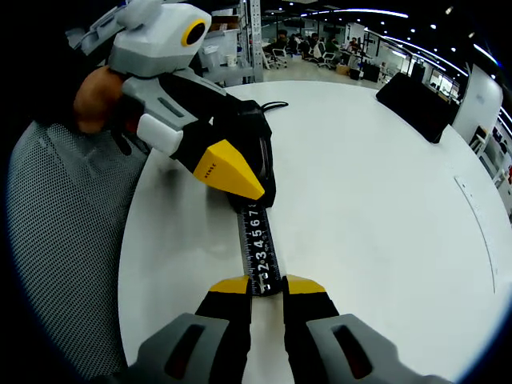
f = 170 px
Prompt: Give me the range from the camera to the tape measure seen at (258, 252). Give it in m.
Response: Approx. 0.122 meters.

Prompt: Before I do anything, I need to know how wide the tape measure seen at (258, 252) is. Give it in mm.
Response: Approx. 24 millimeters.

